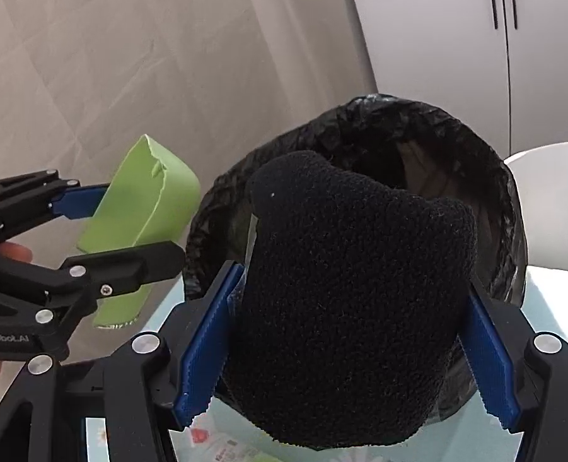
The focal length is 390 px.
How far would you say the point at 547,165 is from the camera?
14.54 inches

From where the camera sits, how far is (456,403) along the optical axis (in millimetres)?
202

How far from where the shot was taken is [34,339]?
0.112m

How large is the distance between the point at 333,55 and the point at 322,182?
1148 mm

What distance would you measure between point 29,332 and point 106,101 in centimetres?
59.2

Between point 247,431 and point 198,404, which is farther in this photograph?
point 247,431

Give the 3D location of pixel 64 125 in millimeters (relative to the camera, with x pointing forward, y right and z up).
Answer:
(548, -366, 154)

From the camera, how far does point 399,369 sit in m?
0.085

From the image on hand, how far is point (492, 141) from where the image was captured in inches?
48.69

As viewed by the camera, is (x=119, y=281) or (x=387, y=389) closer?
(x=387, y=389)

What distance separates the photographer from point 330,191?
0.282ft

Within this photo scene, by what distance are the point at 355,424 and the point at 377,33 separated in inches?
51.92

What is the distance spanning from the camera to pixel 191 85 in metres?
0.732

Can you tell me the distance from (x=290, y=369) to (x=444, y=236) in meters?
0.048

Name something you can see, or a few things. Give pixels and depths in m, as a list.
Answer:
- bin (405,141): 0.314 m
- black foam sleeve (348,298): 0.085 m

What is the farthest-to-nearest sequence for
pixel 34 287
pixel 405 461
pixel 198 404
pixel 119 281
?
pixel 405 461, pixel 119 281, pixel 34 287, pixel 198 404

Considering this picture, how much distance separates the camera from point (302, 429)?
9.2 cm

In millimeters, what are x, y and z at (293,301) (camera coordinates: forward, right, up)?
(88, 2, -16)
